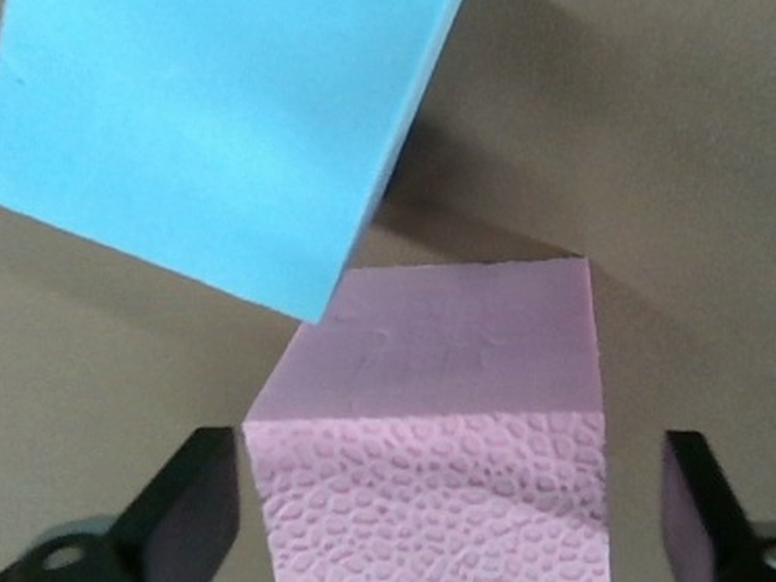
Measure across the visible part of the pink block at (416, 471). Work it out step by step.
Physical span ≈ 5.9 cm
Opposite edges: (255, 478), (603, 463)
Span in pixels = √((603 − 255)² + (478 − 463)²) = 348 px
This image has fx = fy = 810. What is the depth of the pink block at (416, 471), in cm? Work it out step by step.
Depth = focal length × physical span / span in pixels = 810 × 5.9 / 348 = 13.7 cm
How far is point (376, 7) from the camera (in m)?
0.114
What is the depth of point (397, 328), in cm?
16.3
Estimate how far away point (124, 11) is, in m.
0.115
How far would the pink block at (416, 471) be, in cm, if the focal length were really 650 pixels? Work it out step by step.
Depth = focal length × physical span / span in pixels = 650 × 5.9 / 348 = 11.0 cm
